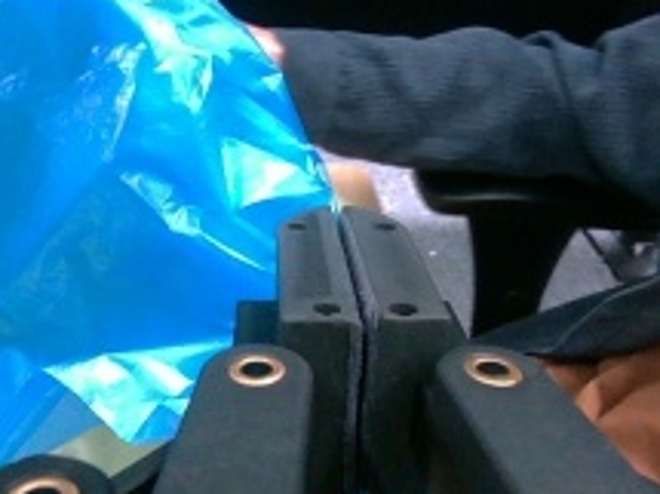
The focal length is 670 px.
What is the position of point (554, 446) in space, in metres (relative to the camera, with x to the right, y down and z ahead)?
(0.020, 0.018, 0.062)

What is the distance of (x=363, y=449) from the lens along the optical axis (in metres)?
0.09

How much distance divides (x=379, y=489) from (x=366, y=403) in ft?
0.04

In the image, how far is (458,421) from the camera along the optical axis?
6.8 cm

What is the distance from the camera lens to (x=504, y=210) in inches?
21.75

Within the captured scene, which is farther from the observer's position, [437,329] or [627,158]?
[627,158]

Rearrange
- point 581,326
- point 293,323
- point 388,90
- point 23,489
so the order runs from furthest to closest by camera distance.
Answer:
point 581,326 > point 388,90 > point 293,323 > point 23,489

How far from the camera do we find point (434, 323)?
3.24 inches

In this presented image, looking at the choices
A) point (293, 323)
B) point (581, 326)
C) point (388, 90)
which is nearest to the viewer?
point (293, 323)

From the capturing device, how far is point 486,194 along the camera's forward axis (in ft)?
1.79

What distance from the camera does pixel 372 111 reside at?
478mm

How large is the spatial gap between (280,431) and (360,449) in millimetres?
27

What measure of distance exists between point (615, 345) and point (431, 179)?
0.19 meters

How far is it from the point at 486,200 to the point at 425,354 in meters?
0.48

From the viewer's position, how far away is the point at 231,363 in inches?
2.90

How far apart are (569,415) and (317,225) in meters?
0.06

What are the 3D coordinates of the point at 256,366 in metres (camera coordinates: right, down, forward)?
(-0.008, 0.013, 0.074)

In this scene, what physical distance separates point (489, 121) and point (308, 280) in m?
0.44

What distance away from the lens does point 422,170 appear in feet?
1.87

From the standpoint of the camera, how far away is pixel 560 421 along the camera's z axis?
0.216 feet

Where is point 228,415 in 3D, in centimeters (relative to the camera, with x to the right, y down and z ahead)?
(-1.0, 1.6, 6.5)

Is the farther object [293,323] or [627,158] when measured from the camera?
[627,158]

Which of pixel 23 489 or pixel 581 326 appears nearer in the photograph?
pixel 23 489
